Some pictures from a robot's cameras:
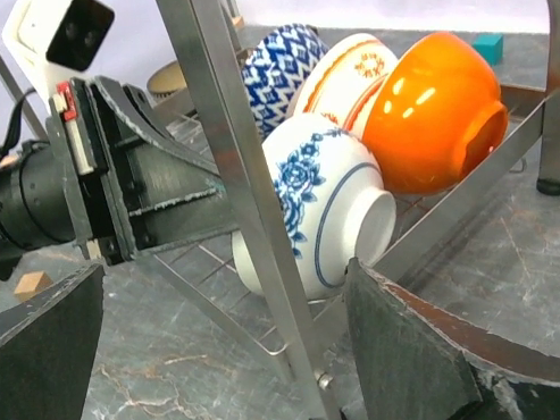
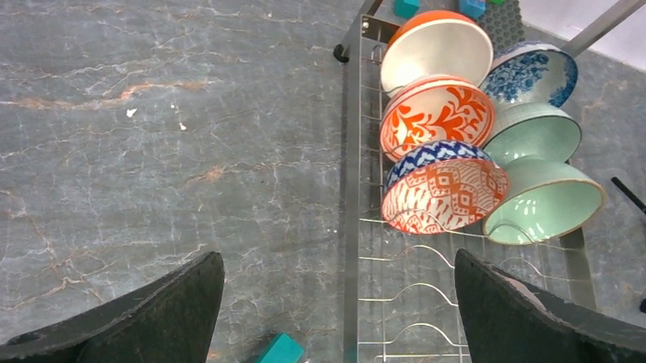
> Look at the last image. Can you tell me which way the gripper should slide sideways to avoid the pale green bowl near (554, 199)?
Left
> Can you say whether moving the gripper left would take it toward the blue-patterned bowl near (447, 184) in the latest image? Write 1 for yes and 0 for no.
0
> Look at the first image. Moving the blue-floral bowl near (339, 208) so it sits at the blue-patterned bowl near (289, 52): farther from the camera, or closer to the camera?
Farther
